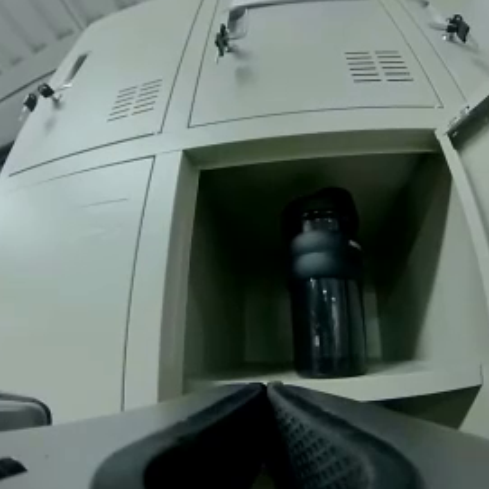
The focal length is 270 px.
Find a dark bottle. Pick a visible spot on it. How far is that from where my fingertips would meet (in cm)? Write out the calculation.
Where the fingertips would meet: pixel (247, 374), depth ≈ 10.7 cm
Dark bottle: pixel (327, 284), depth ≈ 27.6 cm
Forward = object depth - fingertip depth = 27.6 - 10.7 = 16.9 cm
Right of the fingertips ≈ 7.2 cm
Down from the fingertips ≈ -1.3 cm
Distance = √(forward² + right² + down²) = √(16.9² + 7.2² + (-1.3)²) = 18.4 cm
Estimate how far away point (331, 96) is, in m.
0.26
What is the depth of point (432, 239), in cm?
30.6
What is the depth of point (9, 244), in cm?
25.7
